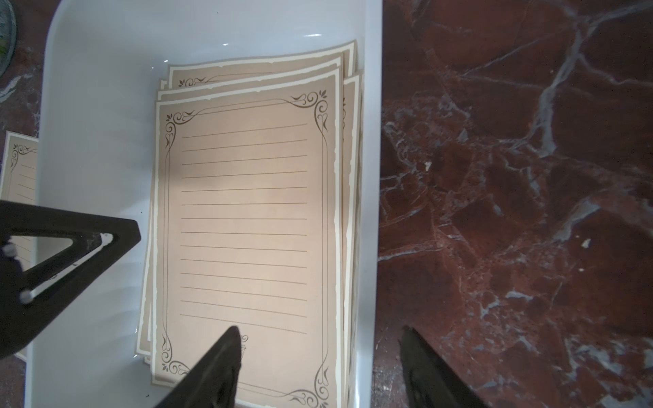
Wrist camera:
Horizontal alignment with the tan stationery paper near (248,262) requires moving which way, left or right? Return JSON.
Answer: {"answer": "left"}
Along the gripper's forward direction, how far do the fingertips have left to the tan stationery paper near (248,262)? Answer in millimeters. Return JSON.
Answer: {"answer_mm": 93}
